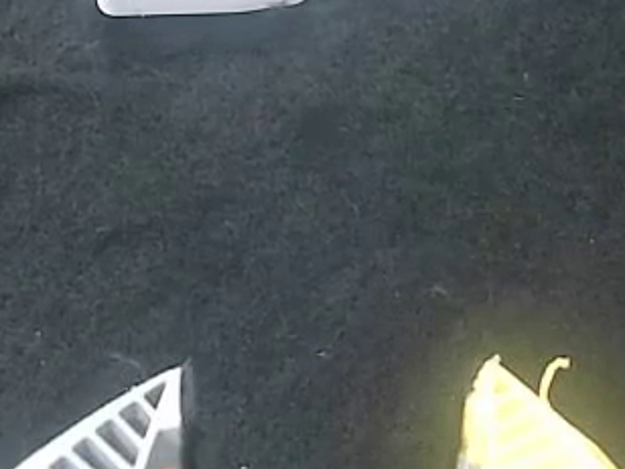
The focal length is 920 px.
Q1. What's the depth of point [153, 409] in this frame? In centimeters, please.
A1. Around 11.9 cm

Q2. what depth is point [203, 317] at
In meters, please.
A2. Around 0.189 m

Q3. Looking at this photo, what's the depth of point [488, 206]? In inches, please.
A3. Around 8.0 in

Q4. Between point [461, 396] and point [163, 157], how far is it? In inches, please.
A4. Around 3.2 in

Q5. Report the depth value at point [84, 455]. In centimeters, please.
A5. Around 10.8 cm

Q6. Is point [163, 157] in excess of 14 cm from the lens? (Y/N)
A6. Y

